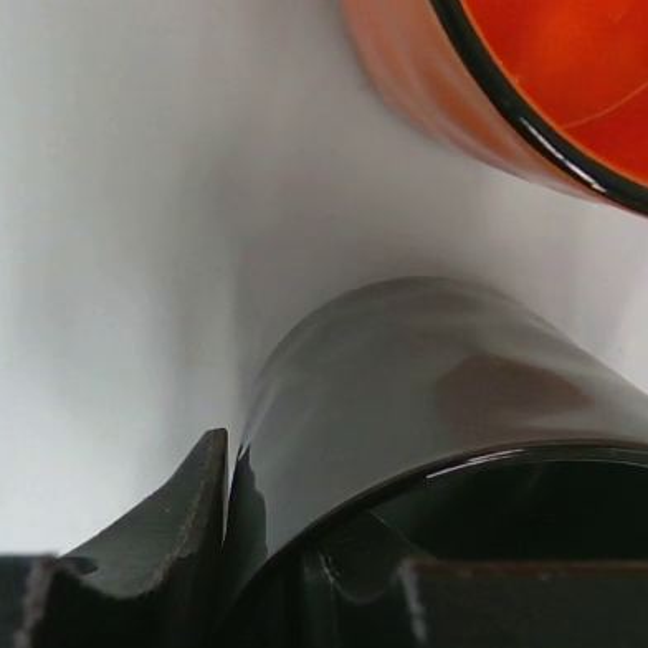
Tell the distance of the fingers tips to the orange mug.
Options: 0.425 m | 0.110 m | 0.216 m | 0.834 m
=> 0.110 m
